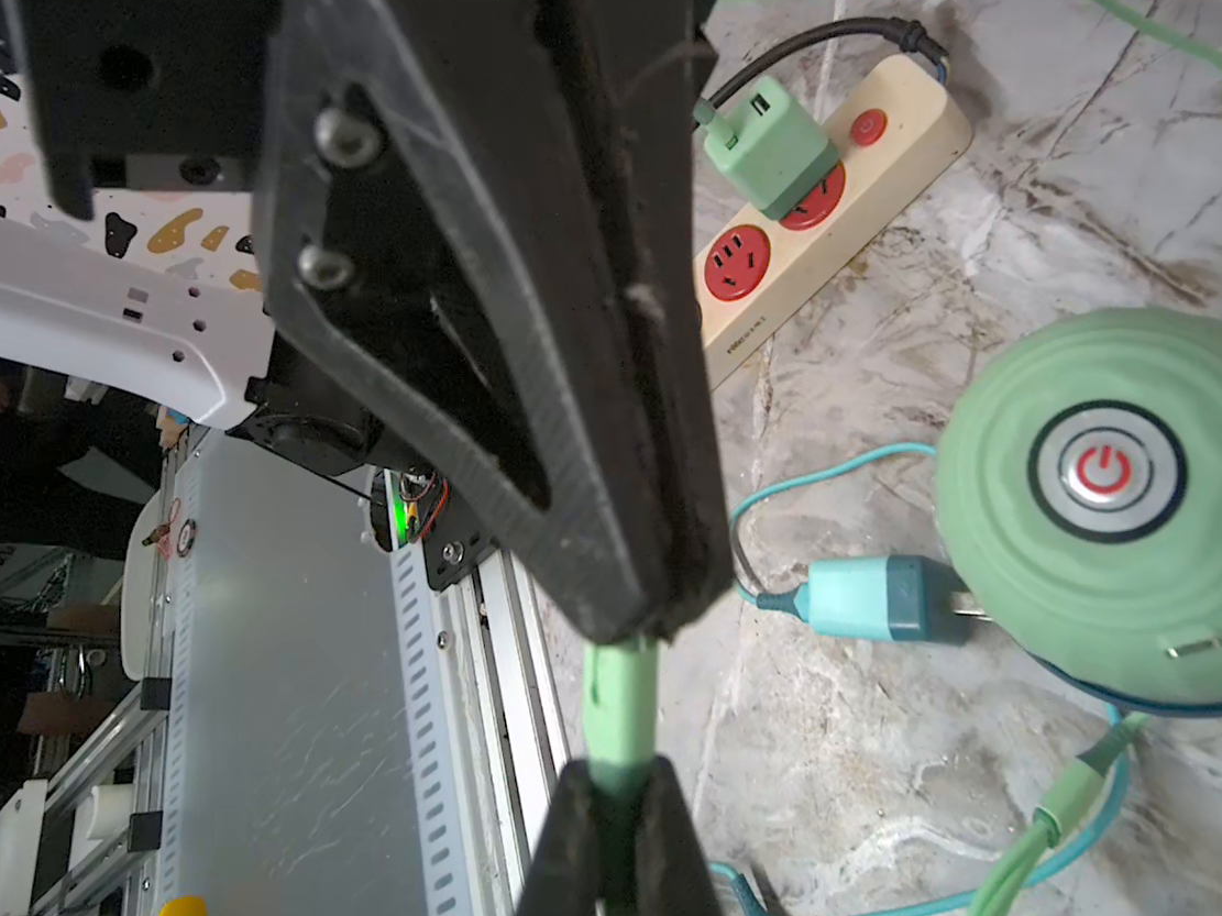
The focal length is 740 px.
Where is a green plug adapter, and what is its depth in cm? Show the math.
Position in the image: (768, 149)
Edges: (732, 108), (810, 189)
Span in the image = sqrt((810 - 732)^2 + (189 - 108)^2) = 112 px
Physical span ≈ 4.8 cm
Distance from the camera = focal length * physical span / span in the image = 740 * 4.8 / 112 = 31.7 cm
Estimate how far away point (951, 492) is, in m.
0.18
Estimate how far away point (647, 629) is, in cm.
7.6
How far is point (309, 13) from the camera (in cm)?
7.7
